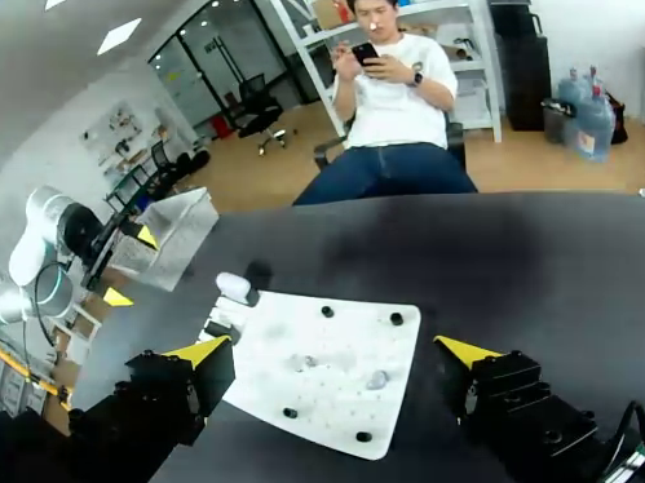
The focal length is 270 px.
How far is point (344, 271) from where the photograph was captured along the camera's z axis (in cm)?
34.6

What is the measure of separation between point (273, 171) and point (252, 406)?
2.49 metres

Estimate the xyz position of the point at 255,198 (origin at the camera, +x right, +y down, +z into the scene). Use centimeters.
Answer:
(-58.9, -37.8, 233.2)

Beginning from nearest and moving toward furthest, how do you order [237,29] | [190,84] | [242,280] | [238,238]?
[242,280] → [238,238] → [237,29] → [190,84]

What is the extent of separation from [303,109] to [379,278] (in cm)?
396.2

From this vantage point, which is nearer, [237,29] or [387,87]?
[387,87]

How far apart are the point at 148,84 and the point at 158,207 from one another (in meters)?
4.93

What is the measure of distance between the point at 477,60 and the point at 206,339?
73.83 inches

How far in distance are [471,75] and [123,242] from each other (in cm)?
210.2

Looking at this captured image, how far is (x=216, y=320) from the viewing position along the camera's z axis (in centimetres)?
37.5

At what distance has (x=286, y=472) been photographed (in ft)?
0.65

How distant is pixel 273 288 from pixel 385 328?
0.590ft

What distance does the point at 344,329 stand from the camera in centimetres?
28.3

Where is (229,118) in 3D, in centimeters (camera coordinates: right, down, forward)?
(-168.6, -219.8, 434.7)

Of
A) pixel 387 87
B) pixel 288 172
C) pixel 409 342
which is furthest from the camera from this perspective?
pixel 288 172

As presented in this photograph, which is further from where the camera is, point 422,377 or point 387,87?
point 387,87

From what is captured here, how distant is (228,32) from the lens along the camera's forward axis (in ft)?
10.15

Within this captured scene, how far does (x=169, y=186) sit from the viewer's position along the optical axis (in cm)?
300.8

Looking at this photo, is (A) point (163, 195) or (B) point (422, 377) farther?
(A) point (163, 195)

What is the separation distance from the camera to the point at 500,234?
0.28m

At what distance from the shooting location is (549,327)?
0.603 ft

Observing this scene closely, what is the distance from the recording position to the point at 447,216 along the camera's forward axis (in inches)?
13.11

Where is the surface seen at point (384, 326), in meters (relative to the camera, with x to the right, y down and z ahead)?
(0.063, 0.087, 0.266)
